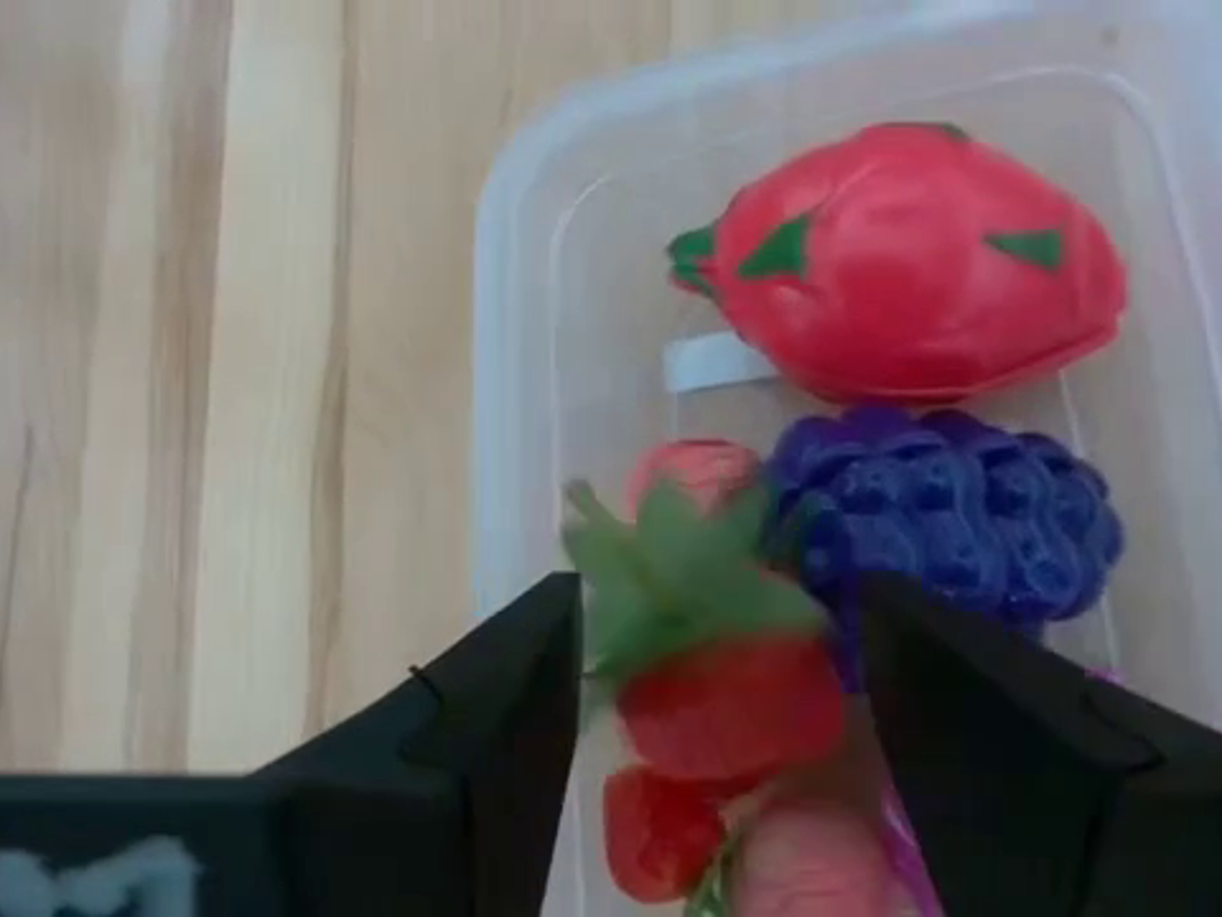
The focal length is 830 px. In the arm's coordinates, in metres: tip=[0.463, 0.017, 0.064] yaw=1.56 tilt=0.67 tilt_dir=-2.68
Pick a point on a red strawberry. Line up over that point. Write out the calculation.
Red strawberry: pixel (734, 709)
Going straight down, the gripper lands at: (742, 607)
Error right in the image ≈ -0.003 m
Error up in the image ≈ -0.015 m
Image right, in the arm's axes = (cos(yaw), sin(yaw)) = (cos(1.56), sin(1.56)) = (0.011, 1.000)
Image up, in the arm's axes = (-sin(yaw), cos(yaw)) = (-1.000, 0.011)
Move = error right × image right + error up × image up = -0.003 × (0.011, 1.000) + (-0.015) × (-1.000, 0.011) = (0.015, -0.003) m
New position = tip + move = (0.463, 0.017) + (0.015, -0.003) = (0.478, 0.014) m
Distance to move = √(0.015² + (-0.003)²) = 0.015 m
Lined up to begin with (within 0.02 m)? 0.015 < 0.02, so yes
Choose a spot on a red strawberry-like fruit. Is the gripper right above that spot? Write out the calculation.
Red strawberry-like fruit: pixel (899, 263)
Going straight down, the gripper lands at: (742, 607)
Error right in the image ≈ 0.026 m
Error up in the image ≈ 0.053 m
Image right, in the arm's axes = (cos(yaw), sin(yaw)) = (cos(1.56), sin(1.56)) = (0.011, 1.000)
Image up, in the arm's axes = (-sin(yaw), cos(yaw)) = (-1.000, 0.011)
Move = error right × image right + error up × image up = 0.026 × (0.011, 1.000) + 0.053 × (-1.000, 0.011) = (-0.053, 0.027) m
New position = tip + move = (0.463, 0.017) + (-0.053, 0.027) = (0.410, 0.044) m
Distance to move = √((-0.053)² + 0.027²) = 0.059 m
Lined up (within 0.02 m)? 0.059 ≥ 0.02, so no
